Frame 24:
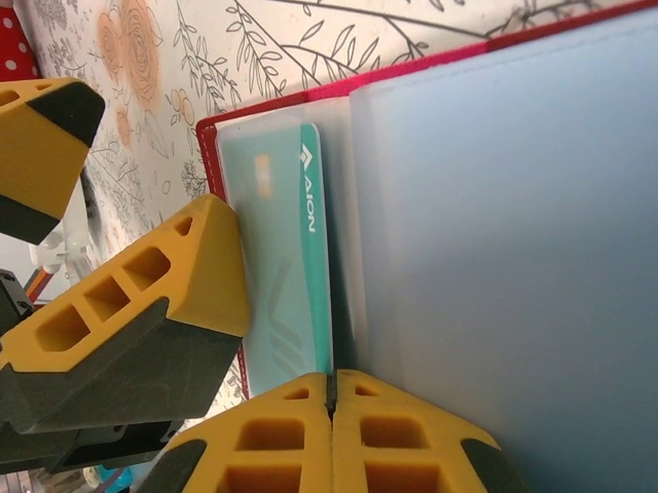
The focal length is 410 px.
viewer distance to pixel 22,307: 6 inches
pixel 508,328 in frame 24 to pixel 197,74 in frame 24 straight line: 5 inches
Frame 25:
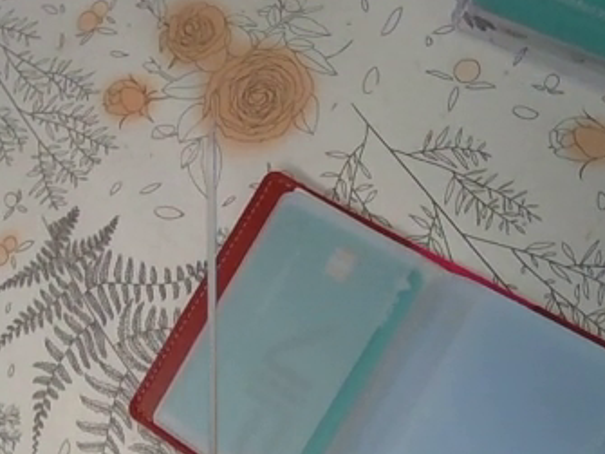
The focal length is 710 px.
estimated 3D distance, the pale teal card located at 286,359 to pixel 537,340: 3 inches
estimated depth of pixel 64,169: 12 inches
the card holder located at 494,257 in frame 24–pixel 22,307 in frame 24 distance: 7 inches
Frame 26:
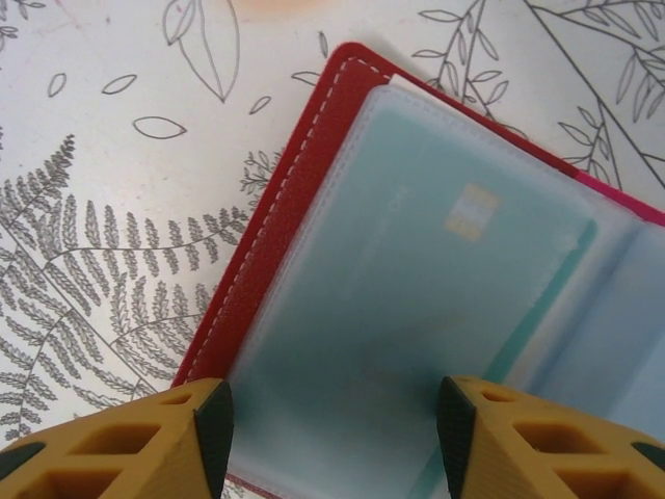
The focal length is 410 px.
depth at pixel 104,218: 4 inches
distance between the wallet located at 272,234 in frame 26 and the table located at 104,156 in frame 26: 2 inches
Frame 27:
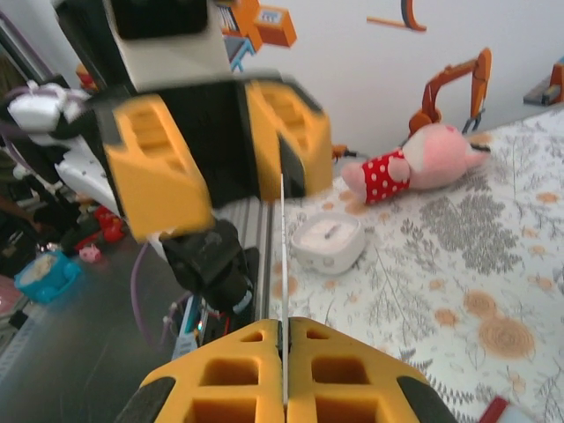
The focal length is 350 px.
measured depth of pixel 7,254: 103 inches
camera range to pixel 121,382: 19 inches
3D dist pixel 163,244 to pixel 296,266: 8 inches
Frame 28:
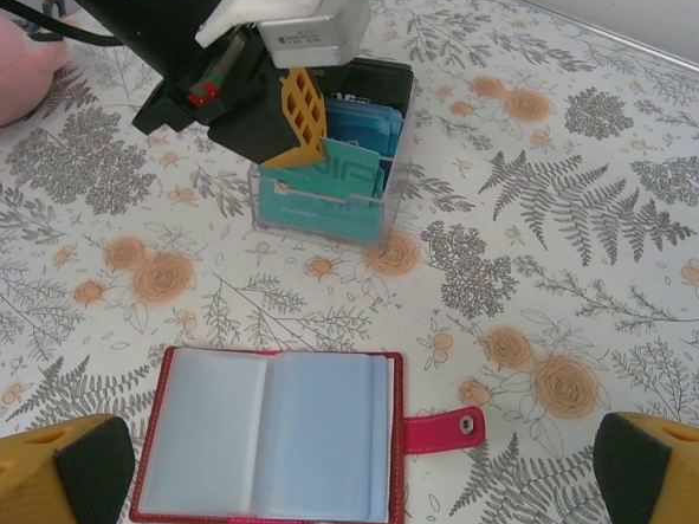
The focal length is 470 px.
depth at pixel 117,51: 20 inches
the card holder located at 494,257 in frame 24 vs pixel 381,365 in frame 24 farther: Pixel 381,365 in frame 24
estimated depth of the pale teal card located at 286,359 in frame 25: 10 inches
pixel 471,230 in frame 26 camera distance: 4 inches
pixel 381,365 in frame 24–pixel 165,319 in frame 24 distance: 2 inches
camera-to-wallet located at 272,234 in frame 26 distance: 4 inches
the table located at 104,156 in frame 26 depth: 4 inches
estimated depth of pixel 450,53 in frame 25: 11 inches
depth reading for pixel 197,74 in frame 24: 5 inches
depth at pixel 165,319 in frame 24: 4 inches
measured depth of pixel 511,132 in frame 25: 10 inches
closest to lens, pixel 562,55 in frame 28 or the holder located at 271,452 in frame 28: The holder located at 271,452 in frame 28
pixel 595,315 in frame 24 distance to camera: 2 inches
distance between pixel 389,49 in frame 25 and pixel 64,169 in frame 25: 5 inches
